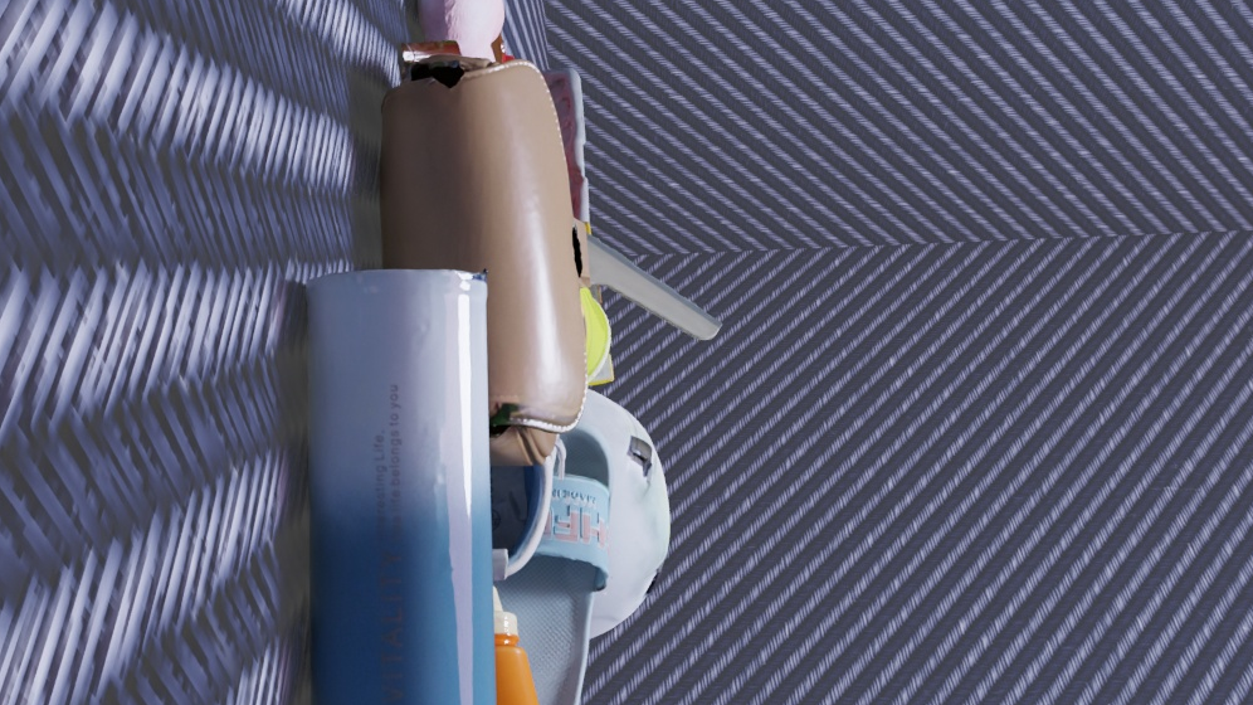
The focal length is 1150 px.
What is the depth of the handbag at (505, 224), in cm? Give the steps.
Endpoints: (451, 71), (505, 465)
Real span ≈ 19.3 cm
Apparent span = √((505 - 451)² + (465 - 71)²) = 398 px
Depth = focal length × real span / apparent span = 1150 × 19.3 / 398 = 55.8 cm
